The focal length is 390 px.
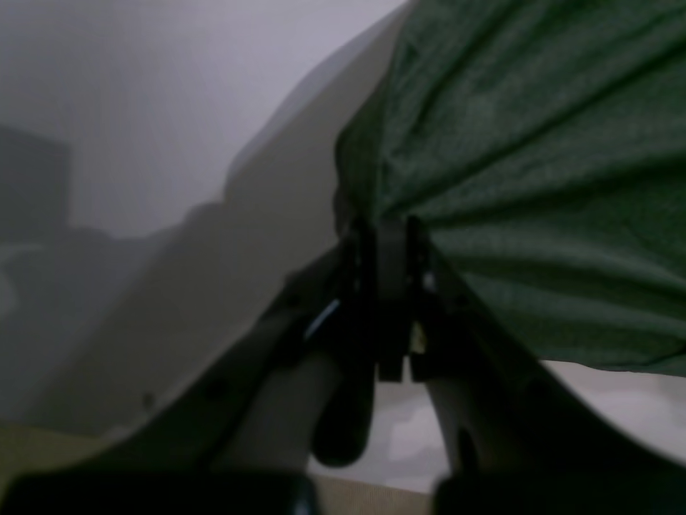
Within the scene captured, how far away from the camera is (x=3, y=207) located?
0.166 metres

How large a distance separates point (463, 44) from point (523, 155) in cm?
5.2

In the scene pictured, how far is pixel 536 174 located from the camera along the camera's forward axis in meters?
0.163

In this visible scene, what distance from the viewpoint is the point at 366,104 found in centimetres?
16.5

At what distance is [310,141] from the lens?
0.174 metres

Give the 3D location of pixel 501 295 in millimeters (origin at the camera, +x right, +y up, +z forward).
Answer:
(73, -18, 173)

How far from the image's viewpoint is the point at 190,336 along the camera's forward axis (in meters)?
0.186

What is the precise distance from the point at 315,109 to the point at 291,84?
0.54 inches

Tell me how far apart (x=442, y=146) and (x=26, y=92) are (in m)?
0.161

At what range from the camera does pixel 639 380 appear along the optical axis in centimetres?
21.8

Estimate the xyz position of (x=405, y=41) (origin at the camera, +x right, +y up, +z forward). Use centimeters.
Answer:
(2.5, 8.4, 14.9)

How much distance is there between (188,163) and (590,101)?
179mm

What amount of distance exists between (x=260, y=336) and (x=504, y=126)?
13.7 centimetres

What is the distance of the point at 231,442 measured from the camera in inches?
2.24

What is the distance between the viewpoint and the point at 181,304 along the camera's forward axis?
7.19 inches

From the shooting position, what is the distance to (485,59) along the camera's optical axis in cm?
15.3

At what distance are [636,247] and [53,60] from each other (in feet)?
0.884

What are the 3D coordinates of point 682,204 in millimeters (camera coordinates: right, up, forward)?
(175, 28, 182)
